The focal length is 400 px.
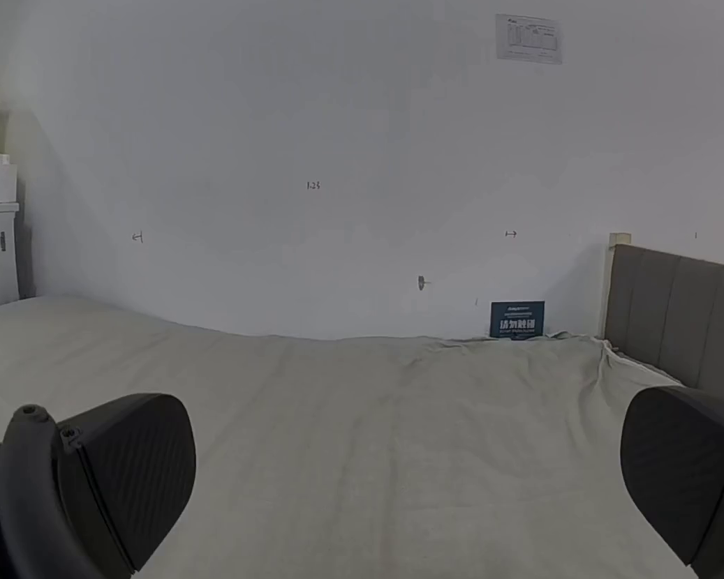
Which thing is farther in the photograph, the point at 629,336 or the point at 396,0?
the point at 396,0

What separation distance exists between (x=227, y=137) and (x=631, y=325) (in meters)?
1.322

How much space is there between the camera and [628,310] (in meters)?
0.921

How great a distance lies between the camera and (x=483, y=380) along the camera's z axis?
882mm

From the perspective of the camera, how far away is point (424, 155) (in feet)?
3.672

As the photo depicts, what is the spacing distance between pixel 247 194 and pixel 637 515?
1.233 m

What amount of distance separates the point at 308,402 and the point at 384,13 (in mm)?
1121

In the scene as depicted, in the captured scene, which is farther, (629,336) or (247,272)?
(247,272)

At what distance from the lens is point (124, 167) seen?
4.018 feet

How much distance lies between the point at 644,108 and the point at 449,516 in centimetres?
132.6

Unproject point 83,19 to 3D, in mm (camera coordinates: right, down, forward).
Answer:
(-1213, -1002, 1120)

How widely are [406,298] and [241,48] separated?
97.0cm

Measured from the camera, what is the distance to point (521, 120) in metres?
1.065

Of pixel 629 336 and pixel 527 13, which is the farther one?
pixel 527 13

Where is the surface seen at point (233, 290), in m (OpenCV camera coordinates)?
(-0.416, 0.015, 1.262)

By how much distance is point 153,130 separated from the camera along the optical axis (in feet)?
3.887

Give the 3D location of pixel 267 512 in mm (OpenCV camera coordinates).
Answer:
(-134, 310, 495)

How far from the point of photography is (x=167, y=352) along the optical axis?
3.254 feet

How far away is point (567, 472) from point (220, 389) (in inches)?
26.87

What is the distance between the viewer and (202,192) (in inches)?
47.64

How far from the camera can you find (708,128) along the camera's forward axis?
0.975 metres
